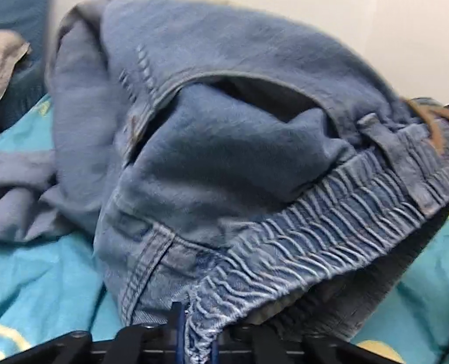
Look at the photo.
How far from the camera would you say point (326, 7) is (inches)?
~44.4 in
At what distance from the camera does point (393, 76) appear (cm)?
~106.1 cm
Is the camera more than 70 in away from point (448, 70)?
No
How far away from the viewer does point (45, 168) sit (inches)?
~10.2 in
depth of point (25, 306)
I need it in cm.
~18.2 cm
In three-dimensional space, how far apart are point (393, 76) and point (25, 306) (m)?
~1.270 m
